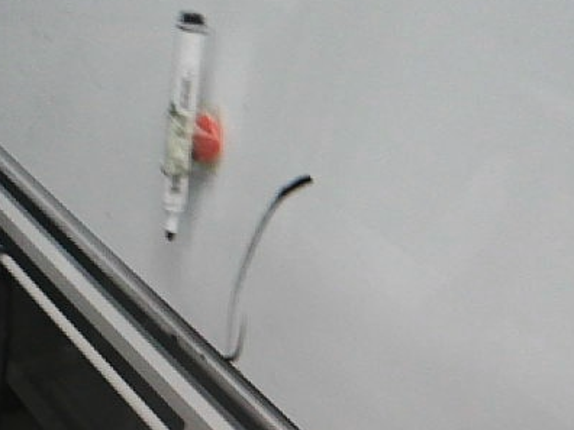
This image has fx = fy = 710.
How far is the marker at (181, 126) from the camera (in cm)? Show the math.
True size: about 13.6 cm
Endpoints: (170, 239), (194, 13)
Size in the image = sqrt((194 - 170)^2 + (239 - 13)^2) = 227 px
Distance from the camera = focal length * true size / size in the image = 710 * 13.6 / 227 = 42.5 cm
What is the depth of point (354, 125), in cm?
34.4
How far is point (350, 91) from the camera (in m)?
0.34
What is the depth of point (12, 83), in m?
0.57
